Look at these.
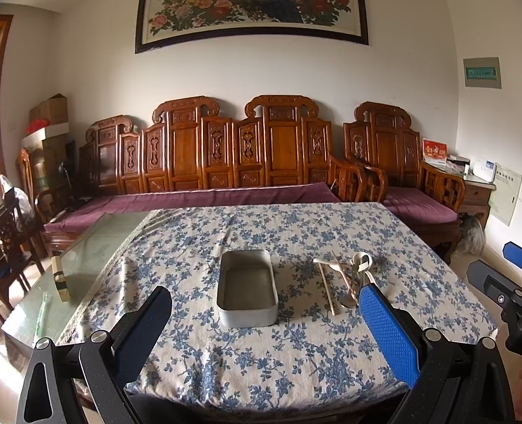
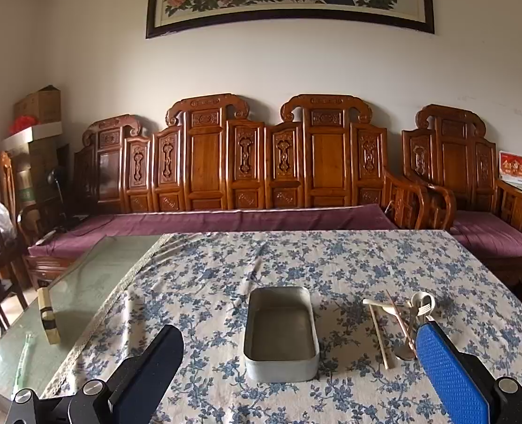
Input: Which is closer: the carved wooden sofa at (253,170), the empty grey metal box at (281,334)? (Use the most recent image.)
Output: empty grey metal box
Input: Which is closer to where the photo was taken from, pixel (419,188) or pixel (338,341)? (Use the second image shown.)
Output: pixel (338,341)
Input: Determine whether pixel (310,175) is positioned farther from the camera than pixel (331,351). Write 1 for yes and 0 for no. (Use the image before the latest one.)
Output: 1
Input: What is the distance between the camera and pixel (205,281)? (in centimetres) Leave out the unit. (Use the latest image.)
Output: 71
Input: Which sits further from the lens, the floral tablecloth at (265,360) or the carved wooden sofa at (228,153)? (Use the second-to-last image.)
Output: carved wooden sofa
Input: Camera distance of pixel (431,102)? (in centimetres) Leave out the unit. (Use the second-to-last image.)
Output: 144
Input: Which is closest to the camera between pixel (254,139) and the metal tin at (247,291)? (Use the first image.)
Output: metal tin at (247,291)
